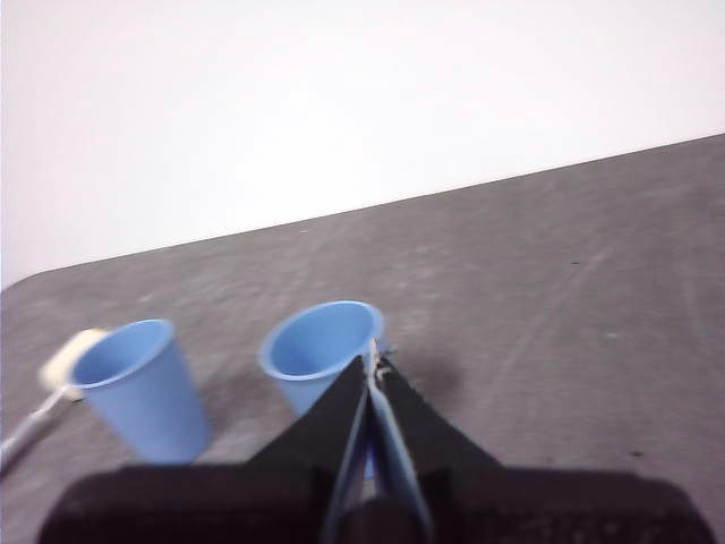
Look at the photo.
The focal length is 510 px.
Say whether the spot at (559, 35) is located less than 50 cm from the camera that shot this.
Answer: no
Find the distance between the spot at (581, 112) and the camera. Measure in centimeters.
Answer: 71.0 cm
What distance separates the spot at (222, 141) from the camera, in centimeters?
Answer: 81.1 cm
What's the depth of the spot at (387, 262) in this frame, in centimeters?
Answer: 64.1 cm
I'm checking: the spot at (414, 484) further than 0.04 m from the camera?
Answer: yes
